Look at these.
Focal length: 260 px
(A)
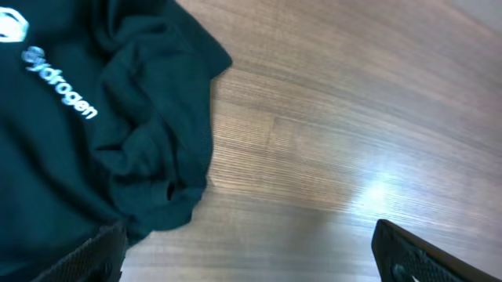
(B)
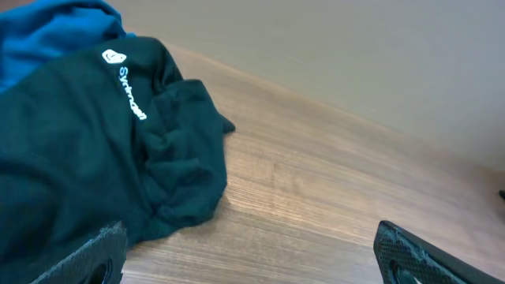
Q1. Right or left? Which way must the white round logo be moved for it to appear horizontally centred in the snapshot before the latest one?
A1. Right.

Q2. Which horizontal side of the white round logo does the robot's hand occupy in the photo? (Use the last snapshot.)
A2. Right.

